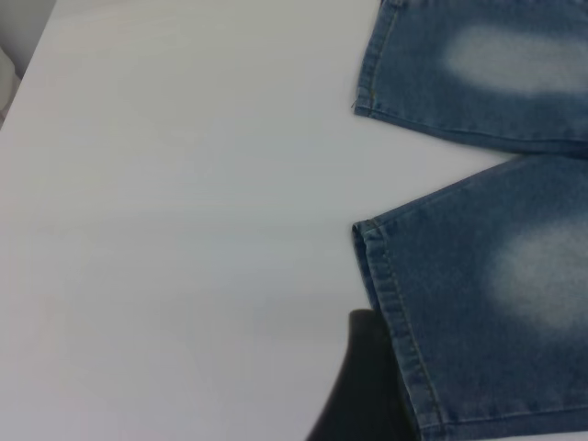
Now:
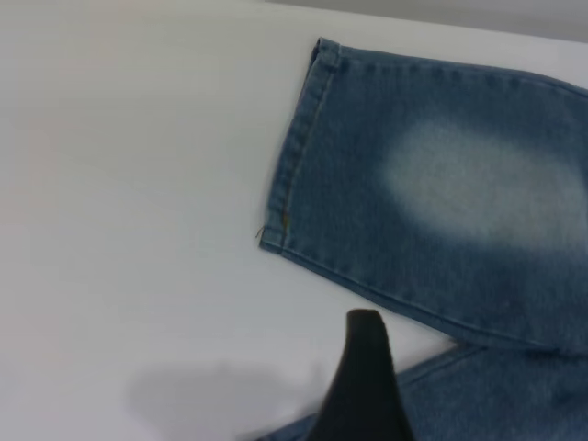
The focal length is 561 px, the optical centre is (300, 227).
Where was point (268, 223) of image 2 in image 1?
[359, 94]
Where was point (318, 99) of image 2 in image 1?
[388, 25]
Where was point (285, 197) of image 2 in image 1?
[370, 80]
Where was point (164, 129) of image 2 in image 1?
[281, 53]
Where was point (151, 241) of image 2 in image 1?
[277, 115]
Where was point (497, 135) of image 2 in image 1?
[529, 31]
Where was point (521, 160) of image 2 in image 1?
[551, 43]
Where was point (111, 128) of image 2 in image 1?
[245, 57]
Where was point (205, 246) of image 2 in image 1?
[315, 115]
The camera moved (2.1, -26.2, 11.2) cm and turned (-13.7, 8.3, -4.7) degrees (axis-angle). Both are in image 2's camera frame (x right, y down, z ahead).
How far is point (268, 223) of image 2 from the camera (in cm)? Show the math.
Same point in image 1: (359, 94)
Lens distortion: small
Corrected for the turn = (359, 94) rotated by (13.7, -8.3, 4.7) degrees = (296, -55)
Parallax in y = -55 − 223 = -278 px
Pixels from centre = -55 − 227 = -282 px
Depth = (focal length × move down − pixels from centre × move ahead) / parallax = (561 × (-26.2) − (-282) × 11.2) / (-278) = (-14698.2 − (-3158.4)) / (-278) = -11539.8 / (-278) = 41.5 cm
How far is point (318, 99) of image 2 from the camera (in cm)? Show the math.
Same point in image 1: (388, 25)
Lens distortion: small
Corrected for the turn = (388, 25) rotated by (13.7, -8.3, 4.7) degrees = (335, -134)
Parallax in y = -134 − 99 = -233 px
Pixels from centre = -134 − 227 = -361 px
Depth = (focal length × move down − pixels from centre × move ahead) / parallax = (561 × (-26.2) − (-361) × 11.2) / (-233) = (-14698.2 − (-4043.2)) / (-233) = -10655 / (-233) = 45.7 cm
